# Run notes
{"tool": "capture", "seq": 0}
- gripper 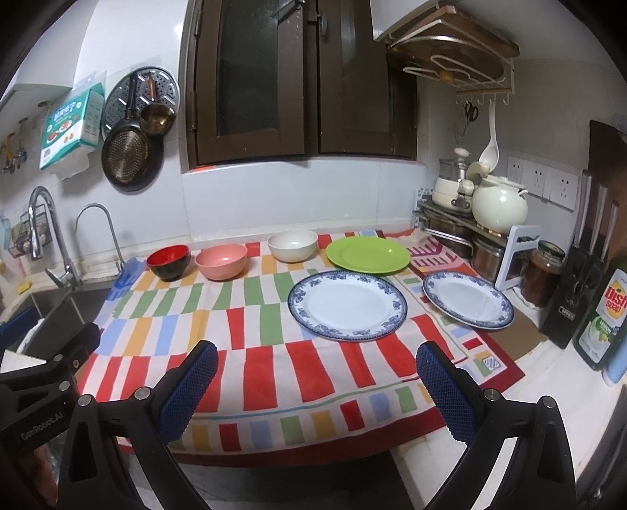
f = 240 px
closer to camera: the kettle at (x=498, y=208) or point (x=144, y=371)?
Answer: point (x=144, y=371)
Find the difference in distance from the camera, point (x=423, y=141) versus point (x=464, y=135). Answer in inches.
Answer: about 4.8 in
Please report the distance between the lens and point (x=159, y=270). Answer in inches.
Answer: about 17.3 in
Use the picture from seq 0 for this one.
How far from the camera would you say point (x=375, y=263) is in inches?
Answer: about 21.2 in
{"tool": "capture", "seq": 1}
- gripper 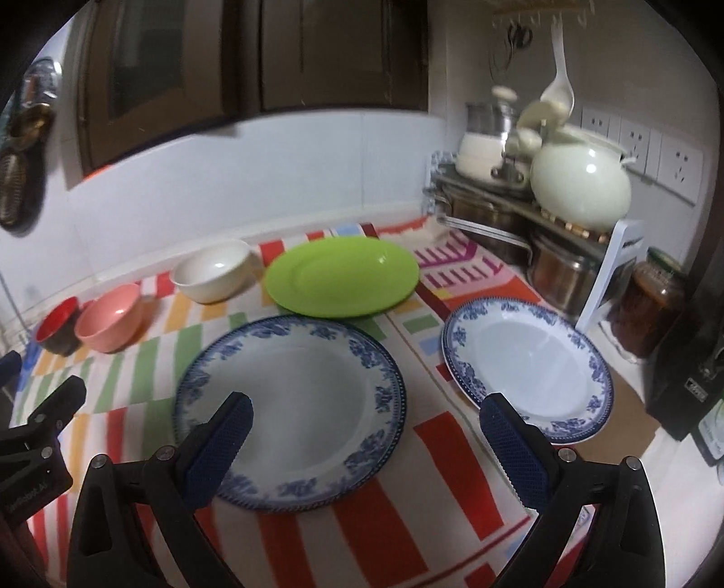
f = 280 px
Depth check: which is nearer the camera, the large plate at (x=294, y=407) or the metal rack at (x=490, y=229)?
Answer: the large plate
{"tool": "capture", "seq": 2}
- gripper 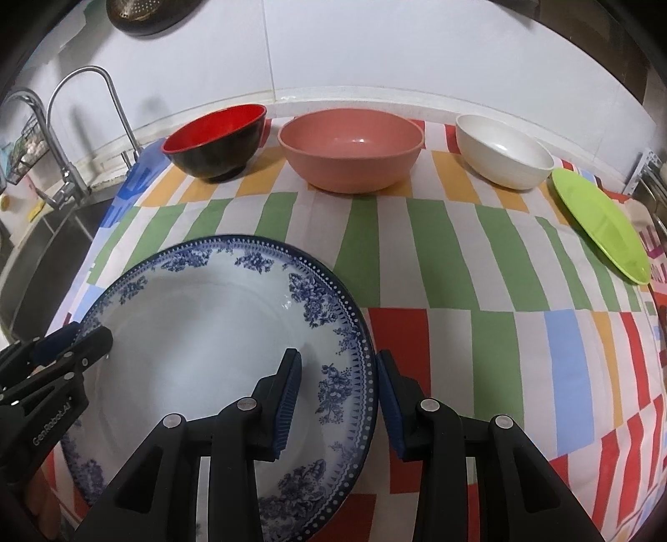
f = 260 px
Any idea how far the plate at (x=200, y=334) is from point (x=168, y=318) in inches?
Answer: about 1.1 in
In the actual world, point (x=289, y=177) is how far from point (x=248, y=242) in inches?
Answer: about 4.2 in
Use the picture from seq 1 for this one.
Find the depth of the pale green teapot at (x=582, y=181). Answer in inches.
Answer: about 8.1 in
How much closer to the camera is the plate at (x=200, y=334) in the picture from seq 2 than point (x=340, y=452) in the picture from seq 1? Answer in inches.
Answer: 2.2 in
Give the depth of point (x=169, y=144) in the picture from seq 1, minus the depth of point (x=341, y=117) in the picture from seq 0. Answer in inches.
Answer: -11.9 in
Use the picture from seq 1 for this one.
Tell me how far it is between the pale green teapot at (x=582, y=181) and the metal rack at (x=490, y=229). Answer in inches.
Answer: about 6.8 in
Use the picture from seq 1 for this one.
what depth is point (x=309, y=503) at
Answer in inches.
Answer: about 5.6 in
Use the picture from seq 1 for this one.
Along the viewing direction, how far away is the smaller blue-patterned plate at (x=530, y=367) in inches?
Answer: about 9.4 in
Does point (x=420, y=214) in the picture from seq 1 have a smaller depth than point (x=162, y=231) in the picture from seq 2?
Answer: no
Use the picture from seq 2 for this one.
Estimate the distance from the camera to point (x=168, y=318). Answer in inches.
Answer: about 5.1 in
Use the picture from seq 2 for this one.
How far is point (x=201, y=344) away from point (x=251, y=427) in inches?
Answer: about 2.9 in
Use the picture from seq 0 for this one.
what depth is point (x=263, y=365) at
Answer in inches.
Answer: about 11.5 in
